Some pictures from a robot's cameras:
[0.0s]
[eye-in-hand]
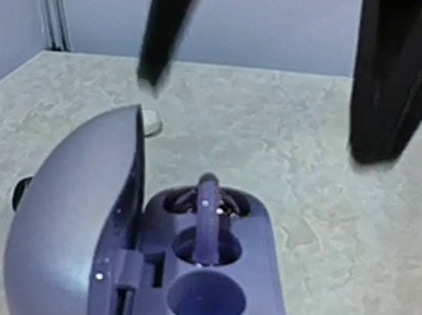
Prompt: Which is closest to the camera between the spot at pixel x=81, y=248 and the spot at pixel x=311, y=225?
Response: The spot at pixel x=81, y=248.

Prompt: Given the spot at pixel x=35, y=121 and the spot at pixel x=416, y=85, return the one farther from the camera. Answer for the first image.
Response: The spot at pixel x=35, y=121.

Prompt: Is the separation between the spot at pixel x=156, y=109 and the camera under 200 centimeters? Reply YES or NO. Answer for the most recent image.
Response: YES.

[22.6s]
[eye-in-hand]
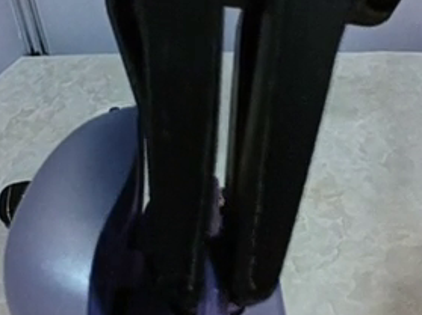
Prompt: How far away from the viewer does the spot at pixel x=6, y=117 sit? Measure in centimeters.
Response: 67 centimeters.

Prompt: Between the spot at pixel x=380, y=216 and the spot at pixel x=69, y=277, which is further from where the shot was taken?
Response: The spot at pixel x=380, y=216.

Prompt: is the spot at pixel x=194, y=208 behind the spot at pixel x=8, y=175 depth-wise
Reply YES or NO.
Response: NO.

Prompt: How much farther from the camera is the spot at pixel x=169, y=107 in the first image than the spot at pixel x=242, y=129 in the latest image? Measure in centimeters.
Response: 59 centimeters.

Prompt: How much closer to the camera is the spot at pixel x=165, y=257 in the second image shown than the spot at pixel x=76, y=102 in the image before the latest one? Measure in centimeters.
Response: 62 centimeters.

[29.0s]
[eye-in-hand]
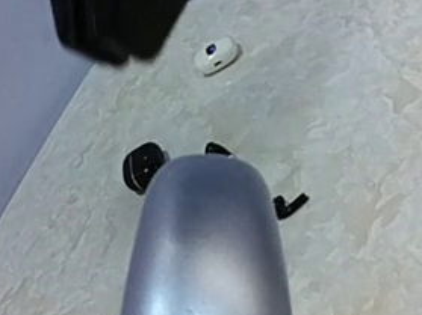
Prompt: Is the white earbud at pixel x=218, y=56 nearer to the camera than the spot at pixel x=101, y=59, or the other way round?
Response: The spot at pixel x=101, y=59.

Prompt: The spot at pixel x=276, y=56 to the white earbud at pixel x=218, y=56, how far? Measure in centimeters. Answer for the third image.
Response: 7 centimeters.

